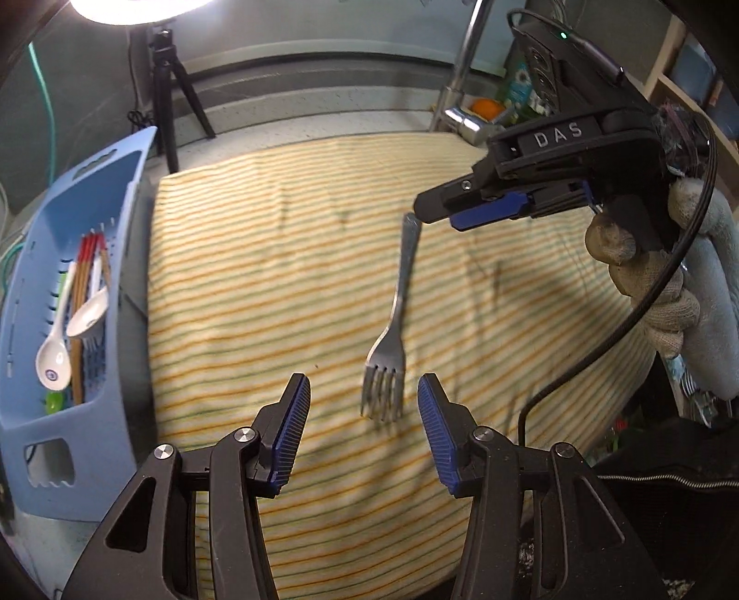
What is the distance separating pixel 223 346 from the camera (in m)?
0.162

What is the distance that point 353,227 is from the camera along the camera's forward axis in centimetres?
22.4

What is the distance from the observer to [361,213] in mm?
233

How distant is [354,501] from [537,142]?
0.188 metres

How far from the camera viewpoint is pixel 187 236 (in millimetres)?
199

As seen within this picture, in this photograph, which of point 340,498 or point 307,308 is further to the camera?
point 307,308

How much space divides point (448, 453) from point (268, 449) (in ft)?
0.173

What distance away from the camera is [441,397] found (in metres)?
0.099

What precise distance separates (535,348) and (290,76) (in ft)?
1.573

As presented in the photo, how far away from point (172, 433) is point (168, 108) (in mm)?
356

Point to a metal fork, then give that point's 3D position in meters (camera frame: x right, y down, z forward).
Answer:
(397, 319), at (0.022, 0.008, 0.189)

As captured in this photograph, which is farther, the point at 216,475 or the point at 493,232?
the point at 493,232

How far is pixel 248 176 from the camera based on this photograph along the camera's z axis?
9.53 inches

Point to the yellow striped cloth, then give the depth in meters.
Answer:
(277, 259), 0.201 meters

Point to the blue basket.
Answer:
[69,286]

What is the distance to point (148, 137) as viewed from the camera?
203 mm

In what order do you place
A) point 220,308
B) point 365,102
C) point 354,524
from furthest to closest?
point 365,102 → point 220,308 → point 354,524

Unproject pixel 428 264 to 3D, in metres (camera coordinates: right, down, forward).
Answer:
(0.049, -0.033, 0.214)

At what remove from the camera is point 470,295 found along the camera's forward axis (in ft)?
0.669

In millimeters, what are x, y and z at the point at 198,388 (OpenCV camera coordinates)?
(-100, 49, 145)

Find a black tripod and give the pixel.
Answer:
(164, 96)
